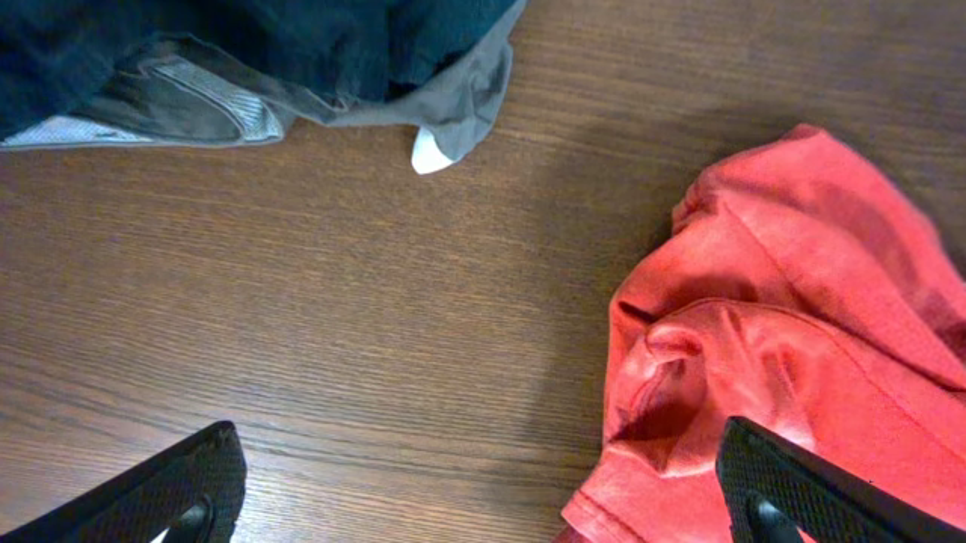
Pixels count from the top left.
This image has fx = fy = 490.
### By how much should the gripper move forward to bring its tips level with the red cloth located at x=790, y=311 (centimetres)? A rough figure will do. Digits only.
9

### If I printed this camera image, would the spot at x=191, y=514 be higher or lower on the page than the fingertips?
Lower.

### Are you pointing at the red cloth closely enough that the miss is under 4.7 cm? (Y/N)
N.

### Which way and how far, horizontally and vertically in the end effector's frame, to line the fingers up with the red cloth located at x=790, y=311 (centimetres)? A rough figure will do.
right: 12 and down: 2

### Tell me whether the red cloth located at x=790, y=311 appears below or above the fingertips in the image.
Above.

